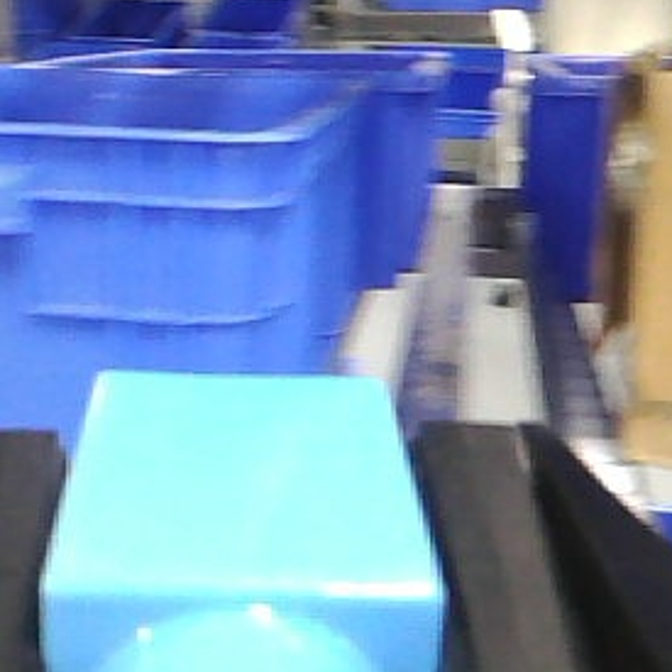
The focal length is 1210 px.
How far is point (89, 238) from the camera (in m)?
0.496
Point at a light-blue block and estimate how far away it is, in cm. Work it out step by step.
Position in the image: (245, 590)
Edge pixels: (42, 591), (443, 591)
Size in pixels = 443 − 42 = 401 px
Real size ≈ 3.1 cm
Depth = focal length × real size ÷ size in pixels = 1210 × 3.1 ÷ 401 = 9.4 cm
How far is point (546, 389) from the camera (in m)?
0.689
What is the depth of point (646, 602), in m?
0.086
